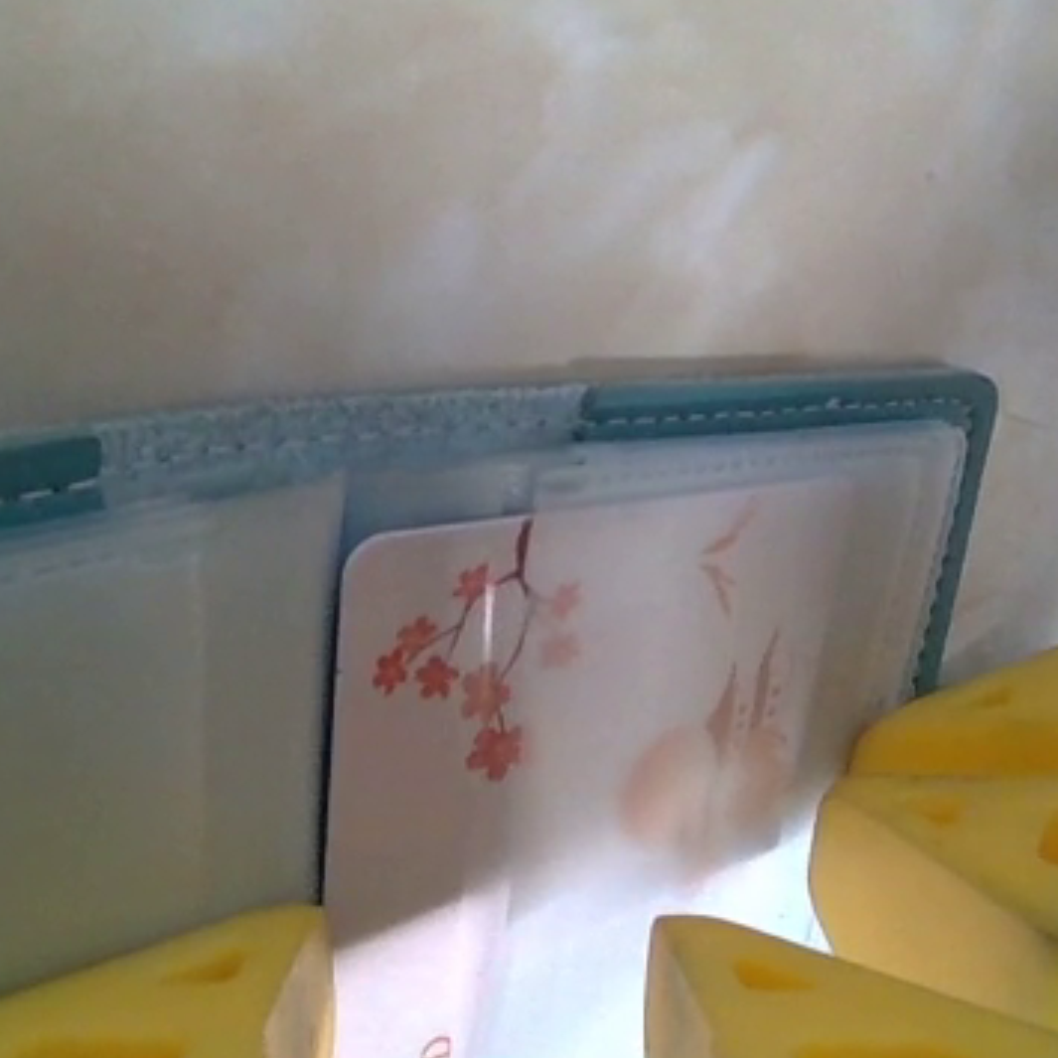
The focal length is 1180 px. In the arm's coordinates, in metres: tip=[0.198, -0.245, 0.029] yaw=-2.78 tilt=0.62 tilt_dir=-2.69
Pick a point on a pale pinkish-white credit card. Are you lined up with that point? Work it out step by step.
Pale pinkish-white credit card: at (561, 678)
Where the gripper would land if it went straight down: (436, 913)
Offset right in the image ≈ 0.013 m
Offset up in the image ≈ 0.018 m
Image right, in the arm's axes = (cos(yaw), sin(yaw)) = (cos(-2.78), sin(-2.78)) = (-0.935, -0.354)
Image up, in the arm's axes = (-sin(yaw), cos(yaw)) = (0.354, -0.935)
Move = offset right · image right + offset up · image up = 0.013 · (-0.935, -0.354) + 0.018 · (0.354, -0.935) = (-0.006, -0.021) m
Goal = tip + move = (0.198, -0.245) + (-0.006, -0.021) = (0.192, -0.266) m
Length of the move = √((-0.006)² + (-0.021)²) = 0.022 m
Lined up (within 0.02 m)? 0.022 ≥ 0.02, so no
